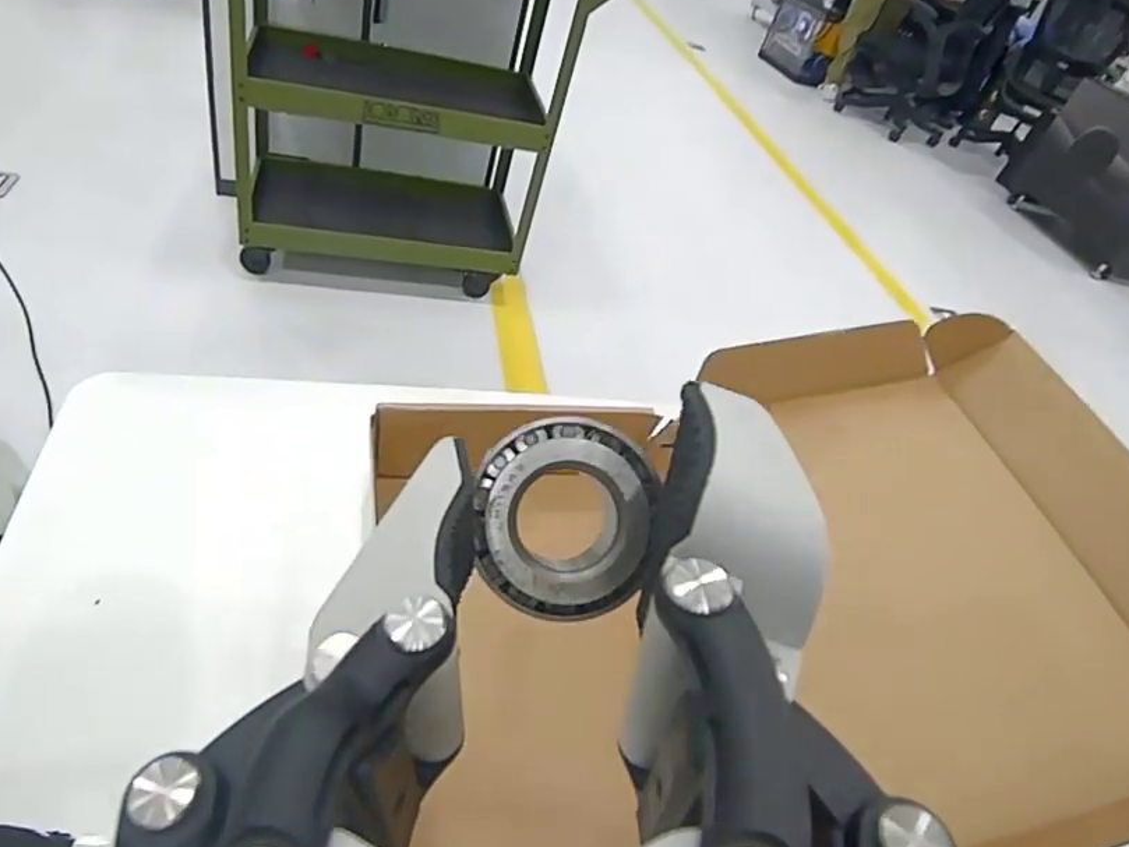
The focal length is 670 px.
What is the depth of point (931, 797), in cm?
31.0
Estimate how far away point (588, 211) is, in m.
1.914
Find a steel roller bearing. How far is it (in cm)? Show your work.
Location: (596, 579)
Edge pixels: (544, 617), (579, 419)
Span in pixels = √((579 - 544)² + (617 - 419)²) = 201 px
Physical span ≈ 3.6 cm
Distance from the camera = focal length · physical span / span in pixels = 670 · 3.6 / 201 = 12.0 cm
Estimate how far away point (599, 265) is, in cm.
174.1
